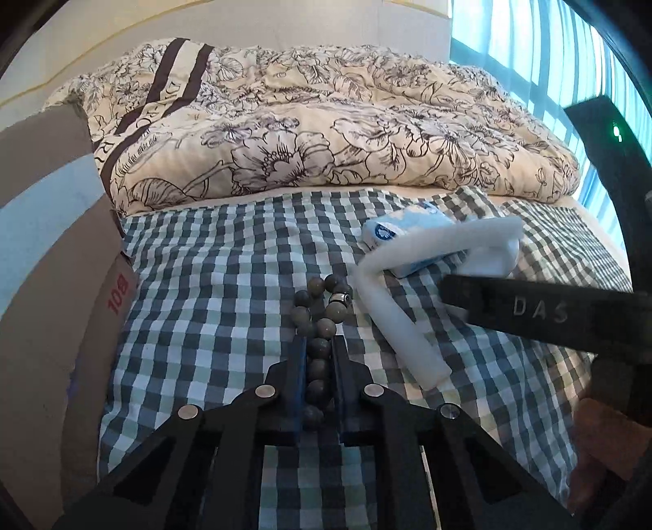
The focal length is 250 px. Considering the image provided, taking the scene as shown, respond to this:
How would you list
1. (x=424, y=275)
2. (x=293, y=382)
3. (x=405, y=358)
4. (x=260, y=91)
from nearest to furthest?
(x=293, y=382), (x=405, y=358), (x=424, y=275), (x=260, y=91)

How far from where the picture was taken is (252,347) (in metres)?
0.133

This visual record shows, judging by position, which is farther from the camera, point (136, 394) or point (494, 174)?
point (494, 174)

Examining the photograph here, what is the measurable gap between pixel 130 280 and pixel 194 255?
5.8cm

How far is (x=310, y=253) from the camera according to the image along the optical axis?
0.184 m

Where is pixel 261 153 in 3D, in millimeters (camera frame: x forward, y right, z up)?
(240, -59, 135)

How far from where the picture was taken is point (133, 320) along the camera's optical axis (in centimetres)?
13.9

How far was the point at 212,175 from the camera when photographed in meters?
0.246

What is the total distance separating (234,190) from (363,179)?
146 millimetres

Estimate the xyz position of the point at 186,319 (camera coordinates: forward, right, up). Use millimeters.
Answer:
(142, -82, -25)

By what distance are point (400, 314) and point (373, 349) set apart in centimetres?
2.8

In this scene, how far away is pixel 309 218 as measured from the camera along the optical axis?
0.217 m

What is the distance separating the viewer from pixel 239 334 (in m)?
0.138

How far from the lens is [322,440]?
0.321 ft

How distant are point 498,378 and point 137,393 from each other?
0.673 feet

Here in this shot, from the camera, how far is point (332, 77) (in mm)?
425

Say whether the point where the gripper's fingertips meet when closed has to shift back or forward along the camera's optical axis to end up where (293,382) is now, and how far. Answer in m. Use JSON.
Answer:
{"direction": "back", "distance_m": 0.046}

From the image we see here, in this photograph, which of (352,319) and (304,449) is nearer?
(304,449)

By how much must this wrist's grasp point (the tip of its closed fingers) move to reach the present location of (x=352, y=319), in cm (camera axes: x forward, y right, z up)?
(1.7, 2.2, 1.1)

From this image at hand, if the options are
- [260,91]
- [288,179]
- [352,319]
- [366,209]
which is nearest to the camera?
[352,319]

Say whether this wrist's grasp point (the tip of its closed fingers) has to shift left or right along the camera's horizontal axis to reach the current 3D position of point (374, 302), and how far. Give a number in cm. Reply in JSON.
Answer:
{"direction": "right", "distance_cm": 3.5}

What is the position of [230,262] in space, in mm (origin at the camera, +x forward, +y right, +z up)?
(177, -63, 13)

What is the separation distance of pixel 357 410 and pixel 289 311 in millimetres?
86

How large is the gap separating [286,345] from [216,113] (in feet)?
1.450

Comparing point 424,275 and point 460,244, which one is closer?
point 460,244

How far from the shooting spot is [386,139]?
0.820 ft

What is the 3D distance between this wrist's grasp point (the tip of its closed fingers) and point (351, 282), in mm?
54
